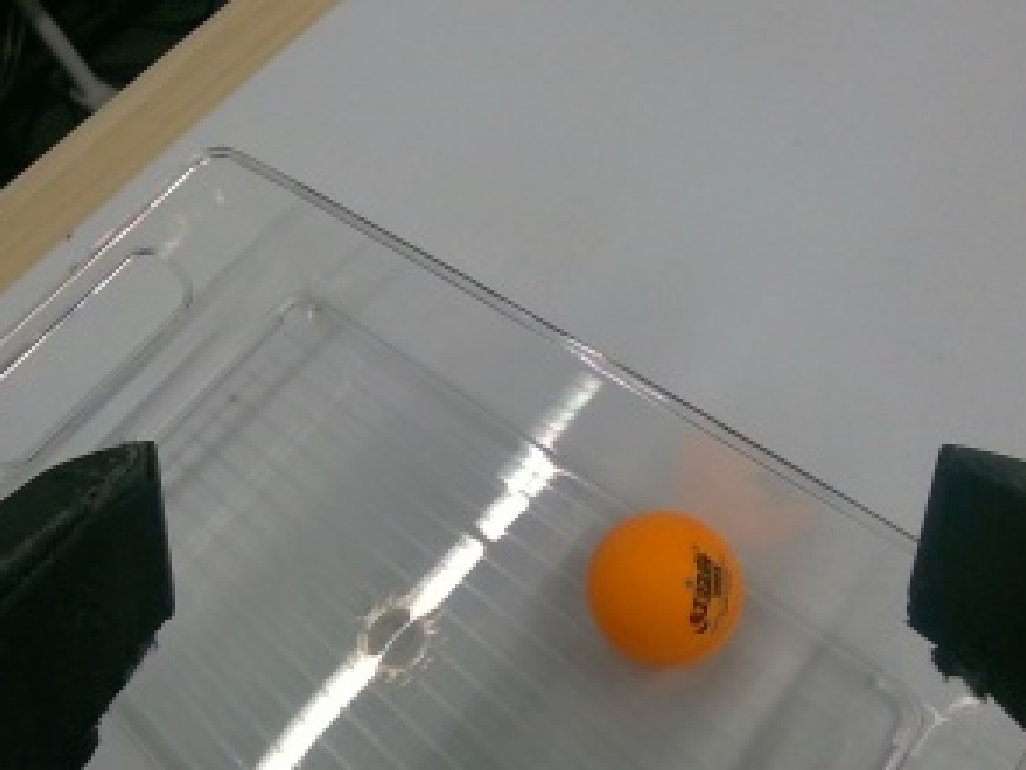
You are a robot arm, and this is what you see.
The span of the ball from edge to edge is 0.038 meters.
The real-world distance between the tray at (432, 278) and the ball at (667, 586) is approximately 0.159 meters.
